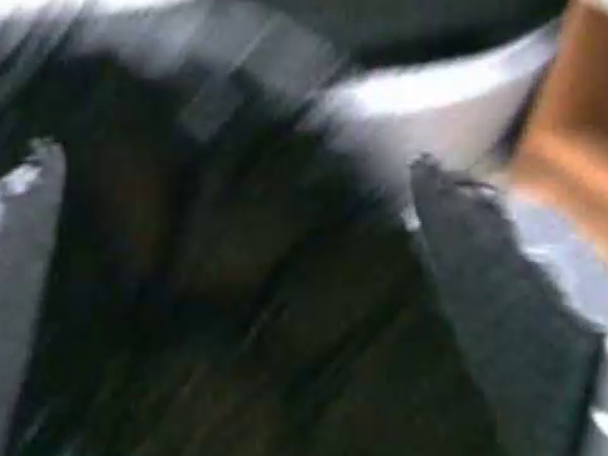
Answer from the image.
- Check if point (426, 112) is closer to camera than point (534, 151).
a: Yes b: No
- a
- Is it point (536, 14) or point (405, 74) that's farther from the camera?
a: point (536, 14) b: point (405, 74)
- a
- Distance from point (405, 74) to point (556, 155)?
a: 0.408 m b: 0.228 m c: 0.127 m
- a
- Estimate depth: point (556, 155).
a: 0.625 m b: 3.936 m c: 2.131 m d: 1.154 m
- d
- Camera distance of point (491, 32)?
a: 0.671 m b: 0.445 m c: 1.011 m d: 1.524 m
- c
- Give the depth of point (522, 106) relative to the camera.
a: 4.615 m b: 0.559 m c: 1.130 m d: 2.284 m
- c
